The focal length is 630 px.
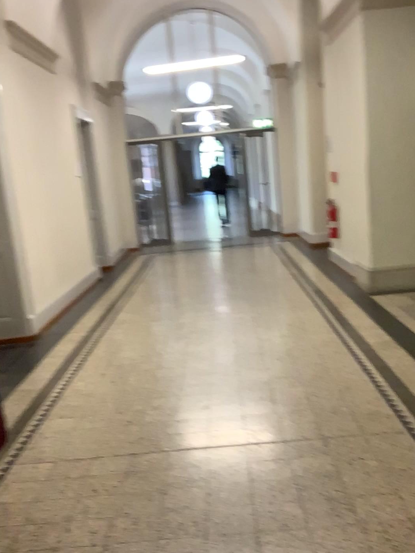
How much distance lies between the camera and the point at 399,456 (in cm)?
292

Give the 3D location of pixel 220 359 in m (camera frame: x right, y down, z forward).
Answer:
(0.10, 0.63, 4.76)

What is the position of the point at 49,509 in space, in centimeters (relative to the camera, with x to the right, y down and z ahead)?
(-70, 103, 278)

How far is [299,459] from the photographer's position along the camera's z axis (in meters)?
3.02

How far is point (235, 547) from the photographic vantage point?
7.74 ft

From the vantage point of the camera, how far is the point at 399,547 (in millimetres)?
2259

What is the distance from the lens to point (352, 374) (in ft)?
13.5

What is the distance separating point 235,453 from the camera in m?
3.15

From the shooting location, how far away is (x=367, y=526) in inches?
94.7

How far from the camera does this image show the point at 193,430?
349 cm

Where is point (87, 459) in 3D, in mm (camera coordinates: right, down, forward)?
(-619, 949, 3248)

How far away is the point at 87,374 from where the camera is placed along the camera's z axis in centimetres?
471
